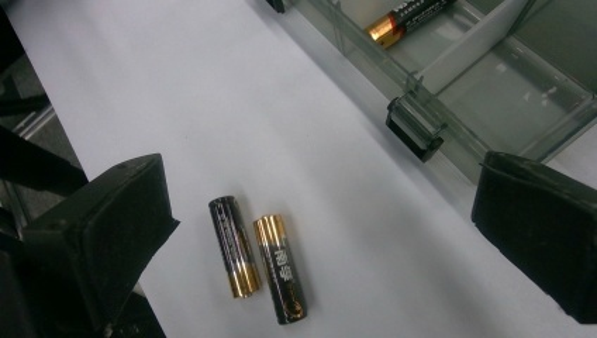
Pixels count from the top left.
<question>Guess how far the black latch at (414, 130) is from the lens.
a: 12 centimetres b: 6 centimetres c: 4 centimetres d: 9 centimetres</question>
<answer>a</answer>
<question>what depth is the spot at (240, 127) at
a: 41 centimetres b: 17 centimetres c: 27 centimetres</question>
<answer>b</answer>
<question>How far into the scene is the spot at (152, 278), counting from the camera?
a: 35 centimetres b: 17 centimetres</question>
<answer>b</answer>
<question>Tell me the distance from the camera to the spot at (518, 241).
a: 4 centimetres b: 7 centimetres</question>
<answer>b</answer>
